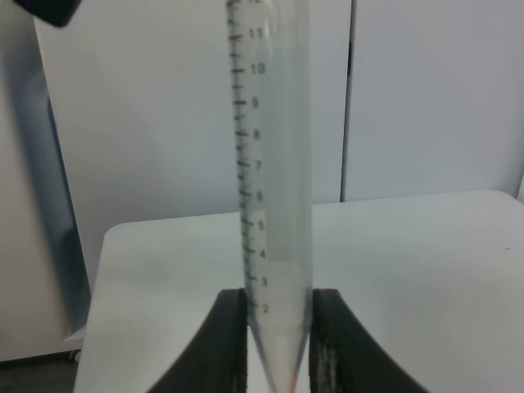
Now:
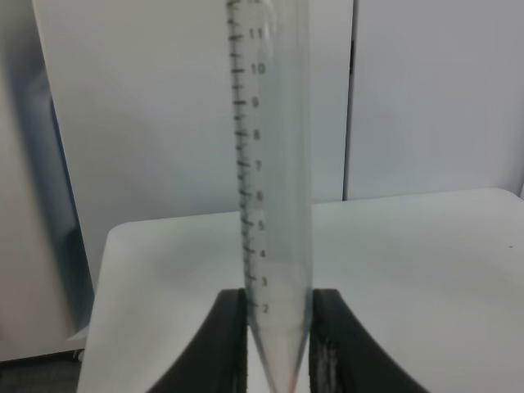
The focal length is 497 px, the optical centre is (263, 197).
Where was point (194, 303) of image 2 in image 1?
[192, 303]
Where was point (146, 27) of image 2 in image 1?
[145, 27]
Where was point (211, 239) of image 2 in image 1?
[209, 240]
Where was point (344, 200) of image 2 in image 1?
[342, 201]
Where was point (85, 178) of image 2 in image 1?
[83, 178]
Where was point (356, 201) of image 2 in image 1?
[354, 202]
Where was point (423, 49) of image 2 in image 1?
[421, 50]
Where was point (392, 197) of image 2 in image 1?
[390, 198]
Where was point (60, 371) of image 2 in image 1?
[57, 372]
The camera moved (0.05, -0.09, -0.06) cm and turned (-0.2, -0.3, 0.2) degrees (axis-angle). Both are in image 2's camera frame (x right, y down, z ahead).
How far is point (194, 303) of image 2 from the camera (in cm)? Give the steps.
Match in image 1: (192, 303)
Lens distortion: small
Corrected for the turn = (192, 303) rotated by (0.2, 0.3, -0.2) degrees = (195, 301)
Shift in y = 301 - 303 = -2 px, too small to triangulate
Depth ≈ 50.9 cm
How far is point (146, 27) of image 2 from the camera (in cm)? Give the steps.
Match in image 1: (145, 27)
Lens distortion: small
Corrected for the turn = (145, 27) rotated by (0.2, 0.3, -0.2) degrees = (147, 26)
Shift in x = 147 - 146 = 1 px, too small to triangulate
Depth ≈ 56.7 cm
